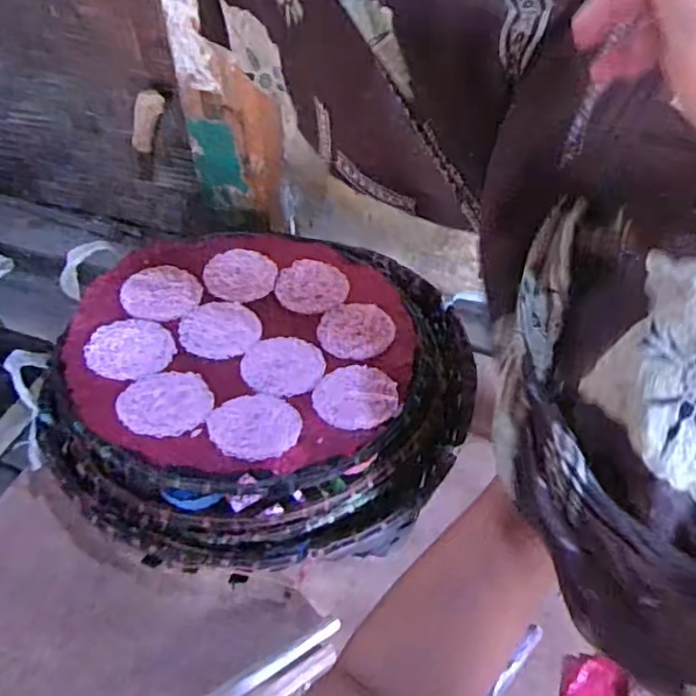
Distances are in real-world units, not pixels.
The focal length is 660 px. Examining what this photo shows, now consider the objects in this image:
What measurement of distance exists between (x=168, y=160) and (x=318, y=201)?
28.0 centimetres

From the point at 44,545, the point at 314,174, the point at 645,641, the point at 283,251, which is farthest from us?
the point at 314,174

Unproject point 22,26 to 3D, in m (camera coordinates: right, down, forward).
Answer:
(-0.476, -0.478, 1.014)

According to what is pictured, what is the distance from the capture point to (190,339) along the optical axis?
69.6 cm

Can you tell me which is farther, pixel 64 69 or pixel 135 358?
pixel 64 69

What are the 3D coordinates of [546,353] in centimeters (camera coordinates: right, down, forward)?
(11.5, 0.3, 37.0)

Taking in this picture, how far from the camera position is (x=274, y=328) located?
718 mm

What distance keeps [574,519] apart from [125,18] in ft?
2.919

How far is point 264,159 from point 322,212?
0.475 ft

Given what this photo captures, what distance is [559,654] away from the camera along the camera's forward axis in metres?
0.611

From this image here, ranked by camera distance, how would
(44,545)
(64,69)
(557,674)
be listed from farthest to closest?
(64,69)
(44,545)
(557,674)

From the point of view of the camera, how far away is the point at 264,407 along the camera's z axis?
24.93 inches

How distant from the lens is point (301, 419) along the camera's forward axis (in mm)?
626

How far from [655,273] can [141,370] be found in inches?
19.87

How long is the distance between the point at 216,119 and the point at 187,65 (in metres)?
0.073

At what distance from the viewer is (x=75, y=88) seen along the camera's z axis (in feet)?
3.413

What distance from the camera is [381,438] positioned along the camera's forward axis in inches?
24.36

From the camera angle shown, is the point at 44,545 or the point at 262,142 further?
the point at 262,142

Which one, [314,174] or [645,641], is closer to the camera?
[645,641]

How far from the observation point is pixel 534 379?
349 mm

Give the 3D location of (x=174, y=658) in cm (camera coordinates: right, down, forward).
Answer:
(-15.3, 27.7, 62.6)

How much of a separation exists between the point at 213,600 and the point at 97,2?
30.29 inches

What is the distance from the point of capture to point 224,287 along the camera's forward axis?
0.756 meters
